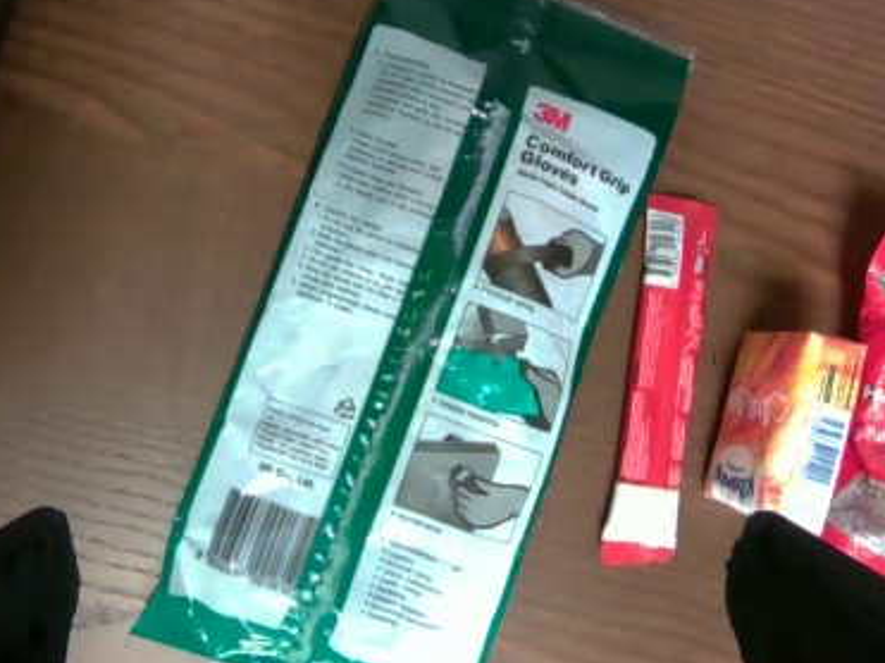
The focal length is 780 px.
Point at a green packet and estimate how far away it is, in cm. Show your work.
Position in the image: (368, 485)
Edges: (267, 283), (570, 397)
Apparent span = sqrt((570 - 267)^2 + (397 - 283)^2) = 324 px
True span ≈ 13.2 cm
Depth = focal length * true span / apparent span = 780 * 13.2 / 324 = 31.8 cm
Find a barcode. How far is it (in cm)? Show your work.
Position in the image: (261, 540)
Edges: (218, 526), (303, 557)
Apparent span = sqrt((303 - 218)^2 + (557 - 526)^2) = 90 px
True span ≈ 3.5 cm
Depth = focal length * true span / apparent span = 780 * 3.5 / 90 = 30.3 cm
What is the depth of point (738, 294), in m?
0.338
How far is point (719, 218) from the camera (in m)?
0.339
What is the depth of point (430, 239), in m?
0.312
